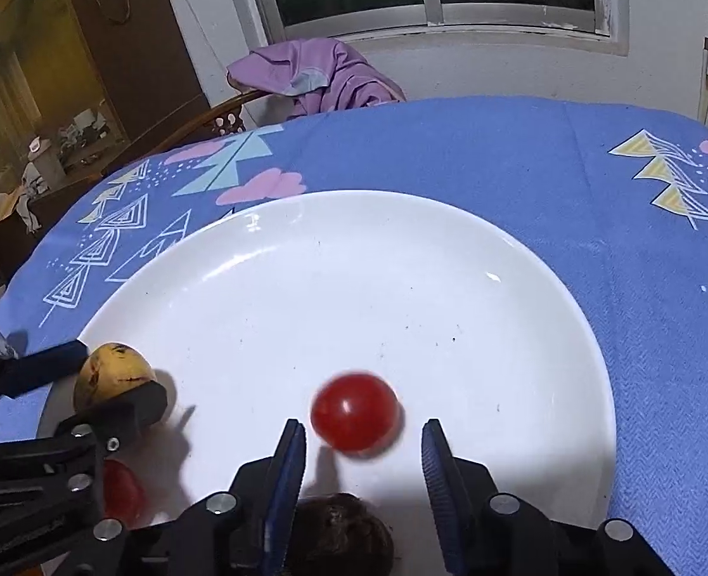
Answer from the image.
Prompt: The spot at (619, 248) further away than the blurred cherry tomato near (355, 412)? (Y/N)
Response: Y

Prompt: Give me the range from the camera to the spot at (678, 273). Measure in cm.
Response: roughly 17.4 cm

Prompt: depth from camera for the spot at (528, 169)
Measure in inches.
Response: roughly 10.6 in

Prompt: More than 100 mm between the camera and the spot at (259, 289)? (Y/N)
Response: Y

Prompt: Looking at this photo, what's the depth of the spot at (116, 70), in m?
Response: roughly 0.843 m

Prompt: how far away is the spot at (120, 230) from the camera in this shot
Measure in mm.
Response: roughly 360 mm

